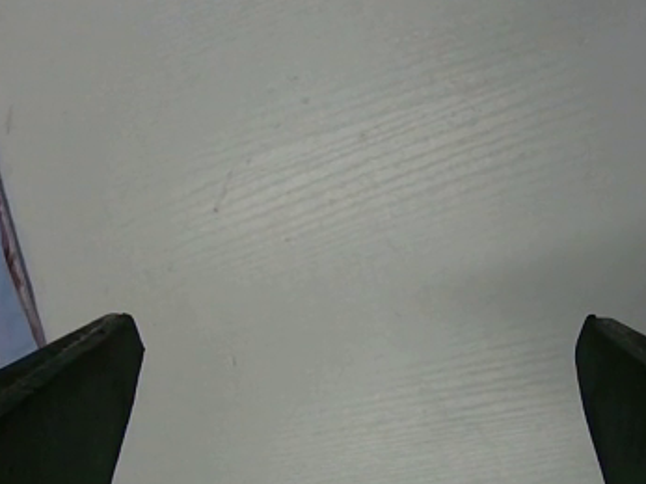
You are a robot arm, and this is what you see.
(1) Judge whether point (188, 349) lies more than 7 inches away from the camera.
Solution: Yes.
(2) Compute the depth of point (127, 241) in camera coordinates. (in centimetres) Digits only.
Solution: 34.3
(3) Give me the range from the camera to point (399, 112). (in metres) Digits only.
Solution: 0.295
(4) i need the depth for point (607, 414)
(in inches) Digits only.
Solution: 5.0
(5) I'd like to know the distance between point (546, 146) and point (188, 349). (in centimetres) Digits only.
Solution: 17.9
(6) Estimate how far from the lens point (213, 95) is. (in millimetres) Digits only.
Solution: 322
